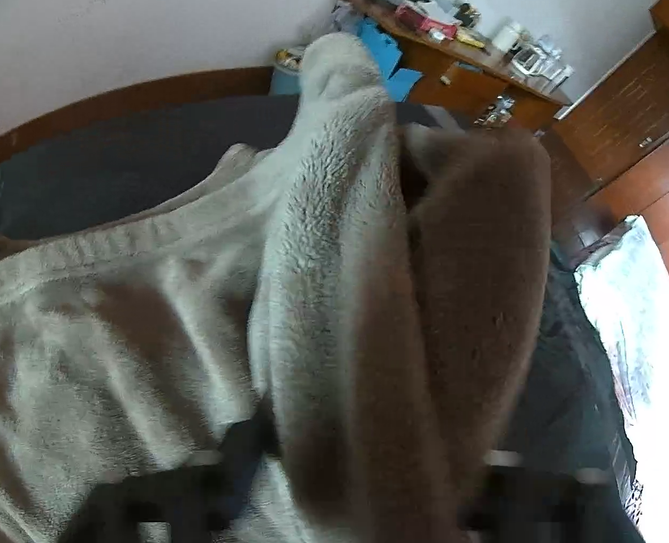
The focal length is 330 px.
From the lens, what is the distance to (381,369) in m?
0.079

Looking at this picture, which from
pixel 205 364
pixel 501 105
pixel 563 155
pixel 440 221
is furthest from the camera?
pixel 563 155

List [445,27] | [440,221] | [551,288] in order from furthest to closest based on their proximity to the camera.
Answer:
[445,27] → [551,288] → [440,221]

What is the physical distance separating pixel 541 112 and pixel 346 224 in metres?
2.213

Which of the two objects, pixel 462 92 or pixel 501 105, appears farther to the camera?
pixel 501 105

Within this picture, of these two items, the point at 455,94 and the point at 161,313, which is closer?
the point at 161,313

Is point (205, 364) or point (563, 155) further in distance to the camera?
point (563, 155)

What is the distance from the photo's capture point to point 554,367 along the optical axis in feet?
0.860

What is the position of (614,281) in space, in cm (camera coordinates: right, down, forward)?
(98.7, 0.4, 86.3)

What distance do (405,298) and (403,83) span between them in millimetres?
1357

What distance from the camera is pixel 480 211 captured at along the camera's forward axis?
0.099m

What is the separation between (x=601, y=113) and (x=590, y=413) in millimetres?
3405

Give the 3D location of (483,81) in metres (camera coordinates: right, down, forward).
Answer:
(0.640, -0.863, 1.185)

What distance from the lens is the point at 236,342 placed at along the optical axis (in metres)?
0.153

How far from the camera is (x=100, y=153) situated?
0.739ft

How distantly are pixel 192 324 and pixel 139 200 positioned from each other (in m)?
0.128

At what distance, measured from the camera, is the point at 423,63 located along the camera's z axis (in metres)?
1.115

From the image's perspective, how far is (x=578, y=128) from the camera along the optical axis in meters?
2.406

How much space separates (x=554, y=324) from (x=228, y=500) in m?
0.343

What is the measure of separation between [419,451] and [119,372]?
14.4 cm

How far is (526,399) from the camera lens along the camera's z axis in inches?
9.24

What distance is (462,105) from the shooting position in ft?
4.305

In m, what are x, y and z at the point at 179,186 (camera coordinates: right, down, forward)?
(-0.120, -0.068, 0.232)
